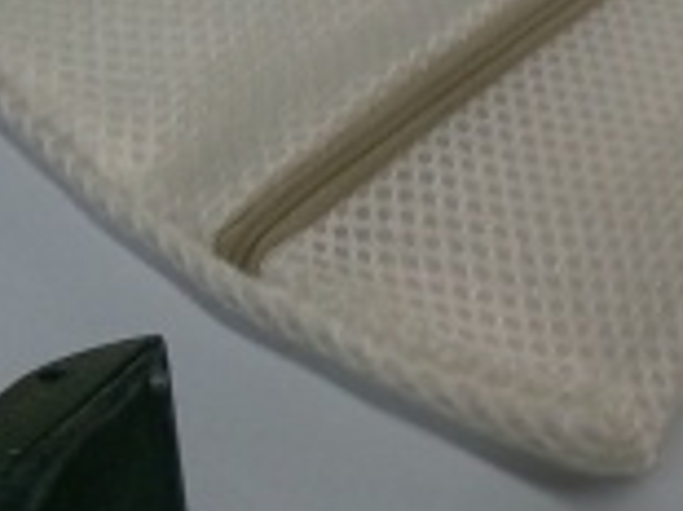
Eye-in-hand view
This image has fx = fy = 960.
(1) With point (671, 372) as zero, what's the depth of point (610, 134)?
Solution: Point (610, 134) is 2.4 centimetres farther back.
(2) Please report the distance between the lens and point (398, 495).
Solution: It's about 15.1 centimetres away.
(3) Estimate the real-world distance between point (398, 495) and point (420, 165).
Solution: Around 5.9 centimetres.
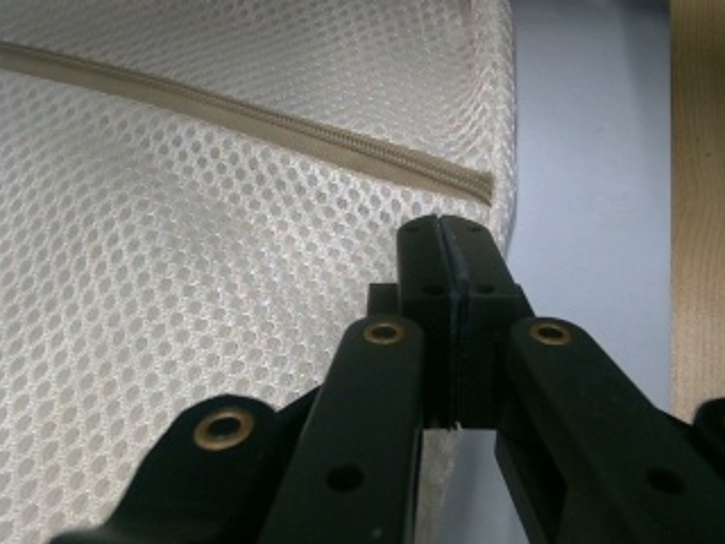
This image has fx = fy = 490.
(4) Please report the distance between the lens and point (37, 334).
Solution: It's about 10.9 centimetres away.
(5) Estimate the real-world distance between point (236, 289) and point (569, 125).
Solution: Around 10.2 centimetres.
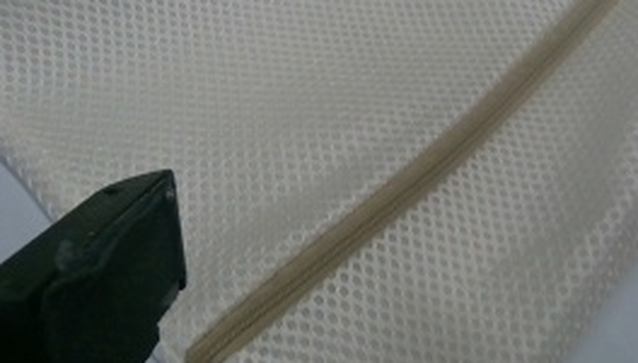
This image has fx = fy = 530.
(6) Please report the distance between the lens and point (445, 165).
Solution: It's about 17.4 centimetres away.
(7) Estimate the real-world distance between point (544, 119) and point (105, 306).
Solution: Around 15.9 centimetres.
